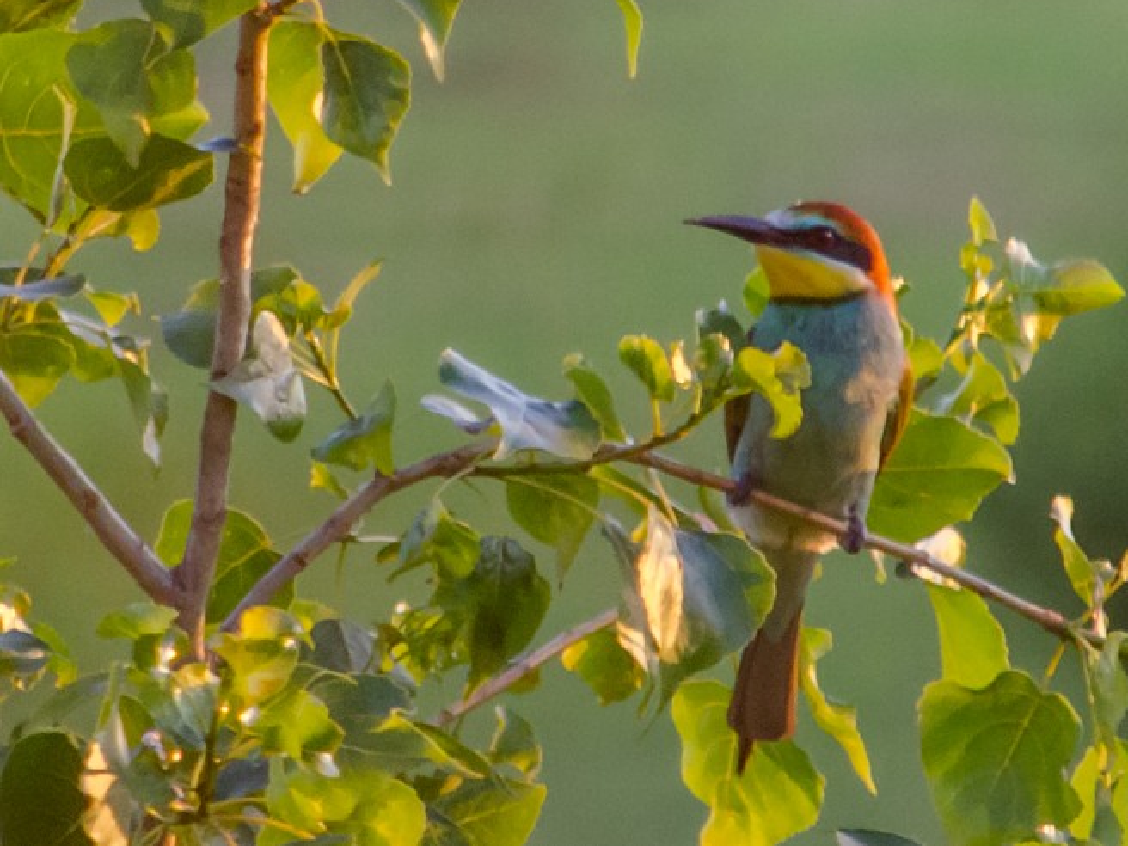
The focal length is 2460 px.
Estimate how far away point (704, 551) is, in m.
0.648
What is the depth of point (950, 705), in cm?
71.5
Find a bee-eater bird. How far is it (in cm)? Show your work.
Position in the image: (827, 434)
Edge pixels: (740, 769), (838, 207)
Apparent span = sqrt((838 - 740)^2 + (769 - 207)^2) = 570 px
True span: about 22.5 cm
Distance = focal length * true span / apparent span = 2460 * 22.5 / 570 = 97.1 cm
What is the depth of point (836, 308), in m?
0.982
